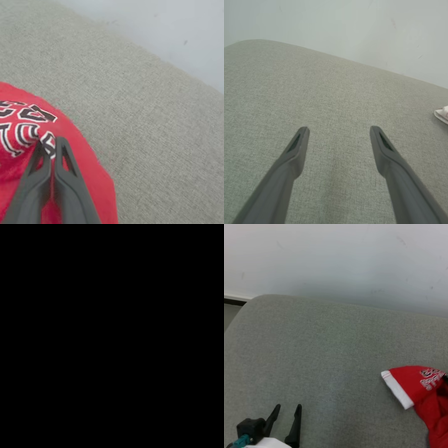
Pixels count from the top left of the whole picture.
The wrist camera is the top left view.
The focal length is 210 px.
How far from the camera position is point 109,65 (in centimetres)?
24.8

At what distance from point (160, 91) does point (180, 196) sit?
0.367 ft

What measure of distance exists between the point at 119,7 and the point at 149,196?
18.78 inches

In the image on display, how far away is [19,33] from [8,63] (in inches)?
2.09

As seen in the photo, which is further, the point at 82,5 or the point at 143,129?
the point at 82,5

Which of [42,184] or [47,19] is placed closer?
[42,184]

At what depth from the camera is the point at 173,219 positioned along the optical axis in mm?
170

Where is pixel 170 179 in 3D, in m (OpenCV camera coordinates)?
(0.045, 0.054, 0.188)

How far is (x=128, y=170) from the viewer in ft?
0.587

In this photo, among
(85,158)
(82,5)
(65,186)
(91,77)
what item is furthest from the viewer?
(82,5)

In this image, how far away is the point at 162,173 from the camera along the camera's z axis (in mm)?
189

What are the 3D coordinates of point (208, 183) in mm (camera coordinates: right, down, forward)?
(77, 59, 200)

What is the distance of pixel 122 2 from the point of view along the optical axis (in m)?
0.517

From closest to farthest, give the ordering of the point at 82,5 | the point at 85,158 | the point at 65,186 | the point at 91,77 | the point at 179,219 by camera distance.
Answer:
the point at 65,186 < the point at 85,158 < the point at 179,219 < the point at 91,77 < the point at 82,5

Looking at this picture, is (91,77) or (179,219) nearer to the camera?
(179,219)

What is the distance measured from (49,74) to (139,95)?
9.4 cm

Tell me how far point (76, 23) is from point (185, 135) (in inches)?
7.32

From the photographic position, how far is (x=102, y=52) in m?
0.258

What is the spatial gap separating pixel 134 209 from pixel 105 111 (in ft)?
0.279

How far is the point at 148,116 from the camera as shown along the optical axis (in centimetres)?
22.1

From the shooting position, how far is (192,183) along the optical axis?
194 mm

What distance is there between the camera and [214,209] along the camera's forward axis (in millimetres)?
188

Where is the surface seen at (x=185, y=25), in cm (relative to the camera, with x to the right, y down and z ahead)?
(14.8, -18.0, 49.5)
